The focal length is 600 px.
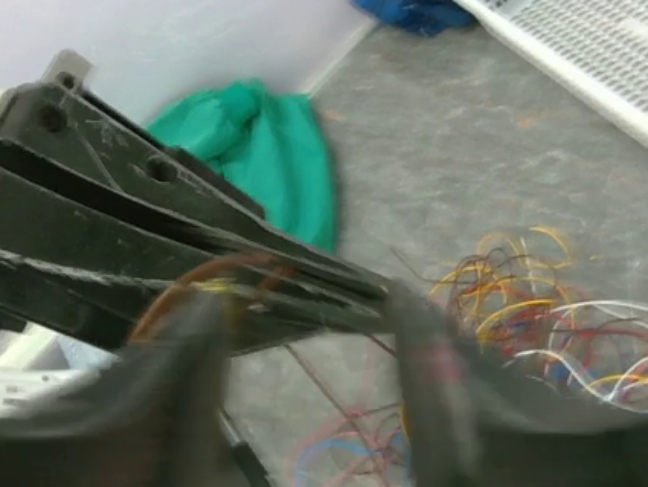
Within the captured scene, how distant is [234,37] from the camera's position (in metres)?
0.749

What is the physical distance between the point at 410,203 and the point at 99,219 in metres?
0.506

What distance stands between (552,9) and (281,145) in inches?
13.71

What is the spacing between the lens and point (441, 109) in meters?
0.683

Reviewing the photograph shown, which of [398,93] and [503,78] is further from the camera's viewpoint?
[398,93]

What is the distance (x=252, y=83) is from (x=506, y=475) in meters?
0.757

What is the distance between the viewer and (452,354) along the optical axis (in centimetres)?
9.6

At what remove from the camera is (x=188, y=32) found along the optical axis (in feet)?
2.329

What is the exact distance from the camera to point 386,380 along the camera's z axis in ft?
1.883

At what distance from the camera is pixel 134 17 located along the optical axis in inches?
26.03

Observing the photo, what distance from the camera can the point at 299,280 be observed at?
171mm

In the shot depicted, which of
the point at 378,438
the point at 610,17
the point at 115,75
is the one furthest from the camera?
the point at 115,75

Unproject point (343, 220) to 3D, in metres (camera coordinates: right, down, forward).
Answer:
(0.022, -0.026, 0.674)

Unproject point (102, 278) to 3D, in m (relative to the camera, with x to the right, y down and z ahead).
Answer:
(-0.062, 0.010, 0.166)

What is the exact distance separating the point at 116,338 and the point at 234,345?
39 mm

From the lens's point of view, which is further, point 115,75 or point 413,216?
point 115,75

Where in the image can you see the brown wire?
(177, 292)

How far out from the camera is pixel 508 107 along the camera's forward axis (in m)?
0.645
